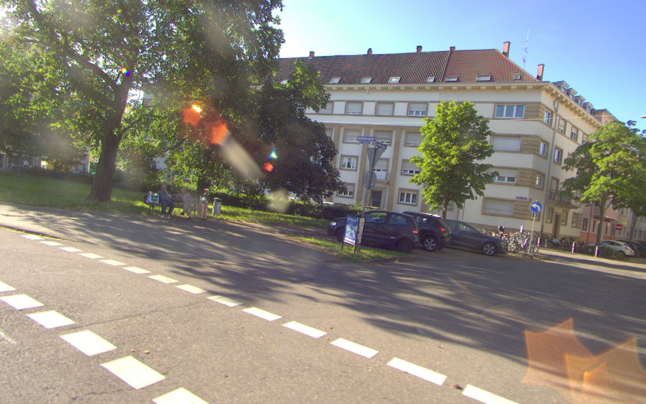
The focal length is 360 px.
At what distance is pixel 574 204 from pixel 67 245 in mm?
49911

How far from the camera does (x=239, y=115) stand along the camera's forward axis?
1776 centimetres

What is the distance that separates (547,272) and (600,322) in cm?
770

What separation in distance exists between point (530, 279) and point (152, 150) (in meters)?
22.0

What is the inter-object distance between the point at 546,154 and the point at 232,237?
36691 millimetres

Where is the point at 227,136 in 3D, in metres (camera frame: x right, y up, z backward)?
(-4.84, 3.19, -18.35)

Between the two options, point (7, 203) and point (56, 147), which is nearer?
point (7, 203)

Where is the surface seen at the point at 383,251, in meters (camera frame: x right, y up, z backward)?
(2.16, -1.70, -12.86)

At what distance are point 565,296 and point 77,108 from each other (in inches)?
695

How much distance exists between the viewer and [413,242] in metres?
14.0

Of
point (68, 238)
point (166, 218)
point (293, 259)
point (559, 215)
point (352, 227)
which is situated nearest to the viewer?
point (68, 238)

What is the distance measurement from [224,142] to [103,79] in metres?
5.70

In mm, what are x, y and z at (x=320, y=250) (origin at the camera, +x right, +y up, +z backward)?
(-94, -1514, -11742)

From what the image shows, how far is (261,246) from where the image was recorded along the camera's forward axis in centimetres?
1063

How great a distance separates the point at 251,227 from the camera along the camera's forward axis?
47.7 feet

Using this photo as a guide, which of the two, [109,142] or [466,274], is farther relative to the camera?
[109,142]

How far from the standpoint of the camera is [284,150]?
17.5 metres

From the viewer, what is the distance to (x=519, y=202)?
3529 cm

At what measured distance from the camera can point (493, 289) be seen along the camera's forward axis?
853cm

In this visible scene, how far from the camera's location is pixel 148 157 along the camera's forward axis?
2303 cm

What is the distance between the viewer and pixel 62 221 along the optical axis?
32.9 feet

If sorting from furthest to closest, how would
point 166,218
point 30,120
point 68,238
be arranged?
point 30,120
point 166,218
point 68,238

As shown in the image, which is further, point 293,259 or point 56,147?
point 56,147
